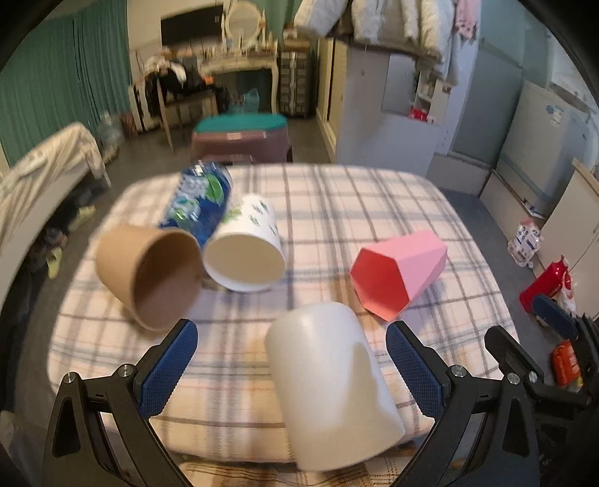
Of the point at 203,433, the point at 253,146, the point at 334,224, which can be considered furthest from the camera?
the point at 253,146

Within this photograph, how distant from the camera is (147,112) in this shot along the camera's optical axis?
5.978 ft

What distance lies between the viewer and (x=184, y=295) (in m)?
0.210

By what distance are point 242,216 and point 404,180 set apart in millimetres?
315

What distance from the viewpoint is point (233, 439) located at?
0.133 meters

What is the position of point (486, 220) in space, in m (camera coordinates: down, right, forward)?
(-0.247, 1.354, 1.149)

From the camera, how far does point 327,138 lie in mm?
1510

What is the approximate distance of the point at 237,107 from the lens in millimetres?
1492

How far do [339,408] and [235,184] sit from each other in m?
0.324

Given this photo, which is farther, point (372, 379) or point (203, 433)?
point (203, 433)

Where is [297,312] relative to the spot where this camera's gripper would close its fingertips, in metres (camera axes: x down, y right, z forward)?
(0.001, 0.004, 0.013)

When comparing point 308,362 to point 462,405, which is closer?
point 462,405

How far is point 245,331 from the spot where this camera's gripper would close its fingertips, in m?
0.083

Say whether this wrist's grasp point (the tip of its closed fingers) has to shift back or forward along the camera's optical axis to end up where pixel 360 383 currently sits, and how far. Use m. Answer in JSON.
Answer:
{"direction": "back", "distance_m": 0.021}

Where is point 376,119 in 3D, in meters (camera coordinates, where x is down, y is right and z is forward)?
(-0.708, 0.445, 0.981)

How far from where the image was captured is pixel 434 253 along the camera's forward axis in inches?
7.33

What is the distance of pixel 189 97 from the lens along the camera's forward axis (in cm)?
127.7

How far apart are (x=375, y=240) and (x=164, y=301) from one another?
0.247 meters

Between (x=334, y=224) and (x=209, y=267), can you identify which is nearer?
(x=209, y=267)

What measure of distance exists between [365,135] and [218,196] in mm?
1109

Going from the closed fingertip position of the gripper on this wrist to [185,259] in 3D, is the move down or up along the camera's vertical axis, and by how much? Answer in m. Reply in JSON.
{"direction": "up", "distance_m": 0.032}

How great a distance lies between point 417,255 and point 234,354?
6.94 inches

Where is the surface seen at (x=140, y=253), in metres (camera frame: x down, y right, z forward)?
(-0.002, -0.107, 0.138)

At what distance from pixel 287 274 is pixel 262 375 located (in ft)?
0.342

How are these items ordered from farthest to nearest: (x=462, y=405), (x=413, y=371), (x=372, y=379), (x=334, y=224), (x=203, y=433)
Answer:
1. (x=334, y=224)
2. (x=203, y=433)
3. (x=372, y=379)
4. (x=413, y=371)
5. (x=462, y=405)

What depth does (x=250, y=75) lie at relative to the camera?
1.741 meters

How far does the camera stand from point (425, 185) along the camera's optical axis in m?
0.360
